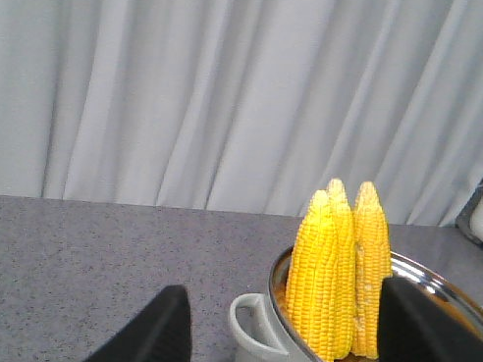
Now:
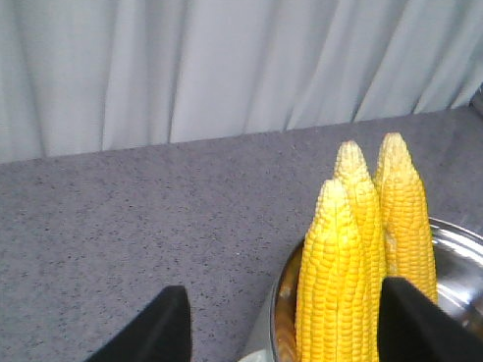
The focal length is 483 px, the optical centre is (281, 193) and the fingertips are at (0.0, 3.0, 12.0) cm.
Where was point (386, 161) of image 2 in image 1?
[361, 198]
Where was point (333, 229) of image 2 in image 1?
[317, 217]
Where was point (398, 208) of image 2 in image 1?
[366, 228]
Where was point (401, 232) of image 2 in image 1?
[367, 245]
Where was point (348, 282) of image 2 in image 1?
[325, 251]
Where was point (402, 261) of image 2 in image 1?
[367, 266]
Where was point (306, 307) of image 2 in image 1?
[295, 267]
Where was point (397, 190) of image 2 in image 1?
[366, 216]
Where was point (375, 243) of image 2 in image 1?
[347, 245]
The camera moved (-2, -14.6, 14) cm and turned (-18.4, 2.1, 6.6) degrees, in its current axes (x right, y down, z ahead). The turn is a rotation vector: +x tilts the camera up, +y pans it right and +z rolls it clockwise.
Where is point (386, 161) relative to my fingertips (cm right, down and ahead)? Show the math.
Match in image 1: (361, 198)
Lens distortion: small
Corrected for the turn = (361, 198) rotated by (18.4, -2.1, -6.6) degrees = (337, 30)
Shift in y = 30 − 161 = -131 px
Pixels from centre = 30 − 193 = -163 px
Depth = (focal length × move down − pixels from centre × move ahead) / shift = (483 × (-14.6) − (-163) × 14) / (-131) = (-7051.8 − (-2282)) / (-131) = -4769.8 / (-131) = 36.4 cm
Right of the camera = (x − centre x) × depth / focal length = (386 − 281) × 36.4 / 483 = 7.9 cm
Down from the camera = (y − centre y) × depth / focal length = (161 − 193) × 36.4 / 483 = -2.4 cm
Offset = (right, down, depth) − fingertips = (7.9, -2.4, 36.4) − (0.0, 3.0, 12.0) = (7.9, -5.4, 24.4) cm
If I closed now, would that point be between the fingertips? no
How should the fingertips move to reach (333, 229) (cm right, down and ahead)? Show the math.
Match in image 1: (317, 217)
Lens distortion: small
Corrected for the turn = (317, 217) rotated by (18.4, -2.1, -6.6) degrees = (294, 55)
Shift in y = 55 − 229 = -174 px
Pixels from centre = 55 − 193 = -138 px
Depth = (focal length × move down − pixels from centre × move ahead) / shift = (483 × (-14.6) − (-138) × 14) / (-174) = (-7051.8 − (-1932)) / (-174) = -5119.8 / (-174) = 29.4 cm
Right of the camera = (x − centre x) × depth / focal length = (333 − 281) × 29.4 / 483 = 3.2 cm
Down from the camera = (y − centre y) × depth / focal length = (229 − 193) × 29.4 / 483 = 2.2 cm
Offset = (right, down, depth) − fingertips = (3.2, 2.2, 29.4) − (0.0, 3.0, 12.0) = (3.2, -0.8, 17.4) cm
If I closed now, would that point be between the fingertips? no
